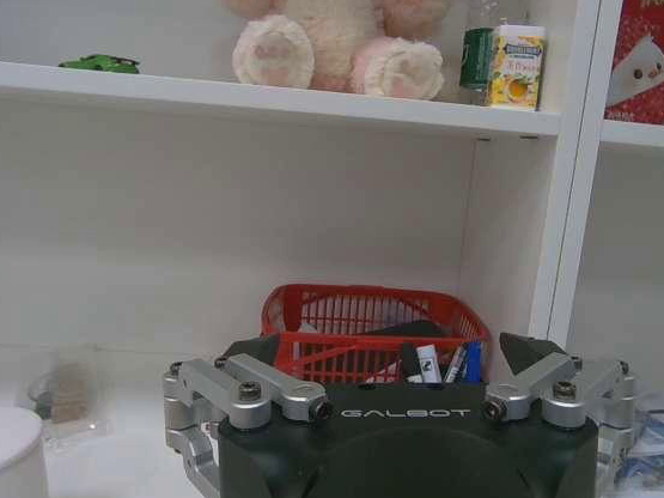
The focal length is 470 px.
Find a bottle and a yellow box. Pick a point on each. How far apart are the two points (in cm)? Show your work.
Bottle: pixel (482, 23), depth ≈ 47.2 cm
Yellow box: pixel (517, 65), depth ≈ 43.1 cm
Offset in the image plane ≈ 6.1 cm
Depth offset = 47.2 - 43.1 = 4.1 cm
Distance = sqrt(offset in the image plane^2 + depth offset^2) = sqrt(6.1^2 + 4.1^2) = 7.3 cm
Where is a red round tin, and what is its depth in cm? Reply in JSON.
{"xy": [662, 36], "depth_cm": 55.2}
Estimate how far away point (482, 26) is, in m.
0.472
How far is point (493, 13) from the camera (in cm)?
47.1
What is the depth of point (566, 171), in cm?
40.7
